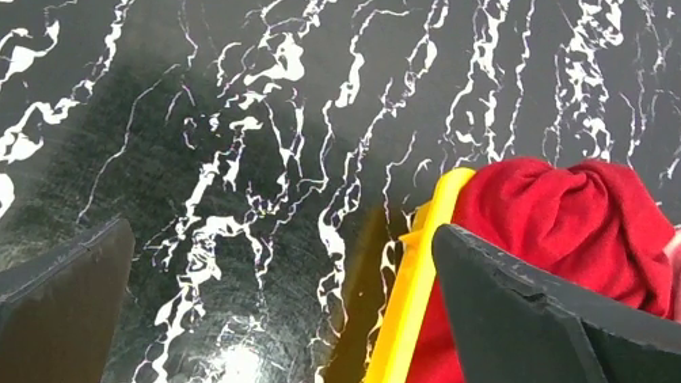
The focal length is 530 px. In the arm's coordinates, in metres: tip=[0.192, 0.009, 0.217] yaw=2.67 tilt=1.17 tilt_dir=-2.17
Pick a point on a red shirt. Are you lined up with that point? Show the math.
Red shirt: at (546, 222)
Where the gripper would land if it went straight down: (189, 290)
Offset right in the image ≈ 0.205 m
Offset up in the image ≈ 0.042 m
Image right, in the arm's axes = (cos(yaw), sin(yaw)) = (cos(2.67), sin(2.67)) = (-0.891, 0.454)
Image up, in the arm's axes = (-sin(yaw), cos(yaw)) = (-0.454, -0.891)
Move = offset right × image right + offset up × image up = 0.205 × (-0.891, 0.454) + 0.042 × (-0.454, -0.891) = (-0.202, 0.056) m
New position = tip + move = (0.192, 0.009) + (-0.202, 0.056) = (-0.010, 0.065) m
Distance to move = √((-0.202)² + 0.056²) = 0.210 m
Lined up (within 0.02 m)? 0.210 ≥ 0.02, so no
